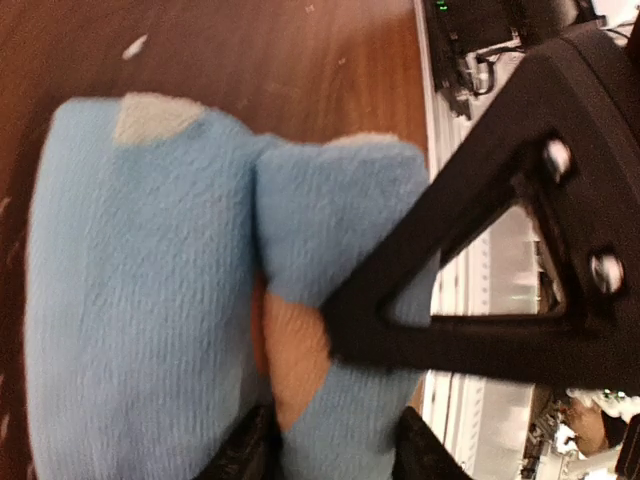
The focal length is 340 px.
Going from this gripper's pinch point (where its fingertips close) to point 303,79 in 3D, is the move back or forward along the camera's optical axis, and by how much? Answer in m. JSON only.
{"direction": "forward", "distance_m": 0.034}

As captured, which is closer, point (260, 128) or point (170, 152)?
point (170, 152)

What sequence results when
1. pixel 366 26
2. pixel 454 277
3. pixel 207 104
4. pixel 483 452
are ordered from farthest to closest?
pixel 483 452
pixel 454 277
pixel 366 26
pixel 207 104

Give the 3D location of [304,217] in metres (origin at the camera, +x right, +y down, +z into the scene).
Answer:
(-0.006, -0.008, 0.080)

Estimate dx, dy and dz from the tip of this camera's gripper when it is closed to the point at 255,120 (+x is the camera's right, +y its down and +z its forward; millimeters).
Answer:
(-26, -97, 15)

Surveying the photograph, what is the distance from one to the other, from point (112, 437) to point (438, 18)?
35.5cm

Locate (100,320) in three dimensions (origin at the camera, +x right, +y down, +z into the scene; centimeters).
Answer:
(-5.0, 1.5, 6.1)

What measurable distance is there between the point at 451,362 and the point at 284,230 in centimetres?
4.9

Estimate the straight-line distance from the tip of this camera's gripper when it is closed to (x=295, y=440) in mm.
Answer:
17

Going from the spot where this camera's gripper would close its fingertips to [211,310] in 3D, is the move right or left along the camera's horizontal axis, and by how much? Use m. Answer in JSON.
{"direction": "left", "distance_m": 0.030}

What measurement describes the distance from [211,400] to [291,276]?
3.9 cm

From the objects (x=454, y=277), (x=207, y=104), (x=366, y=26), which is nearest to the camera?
(x=207, y=104)

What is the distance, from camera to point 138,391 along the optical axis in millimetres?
65

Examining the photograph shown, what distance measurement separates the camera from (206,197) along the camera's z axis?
0.08 m

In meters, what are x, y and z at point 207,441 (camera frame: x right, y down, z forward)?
(-0.032, 0.050, 0.075)

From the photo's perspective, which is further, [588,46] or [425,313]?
[425,313]

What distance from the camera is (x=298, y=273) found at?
0.269 ft

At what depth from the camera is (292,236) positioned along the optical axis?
8.1 centimetres

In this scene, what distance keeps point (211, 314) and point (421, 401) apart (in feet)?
0.51

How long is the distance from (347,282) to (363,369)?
0.072ft

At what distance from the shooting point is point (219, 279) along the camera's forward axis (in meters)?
0.08

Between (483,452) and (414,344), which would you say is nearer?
(414,344)

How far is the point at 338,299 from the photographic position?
0.258 ft

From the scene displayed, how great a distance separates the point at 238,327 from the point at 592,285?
0.266 ft

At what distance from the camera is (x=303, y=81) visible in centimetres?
12.7

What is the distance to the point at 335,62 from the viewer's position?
0.475ft

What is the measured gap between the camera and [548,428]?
71.0 cm
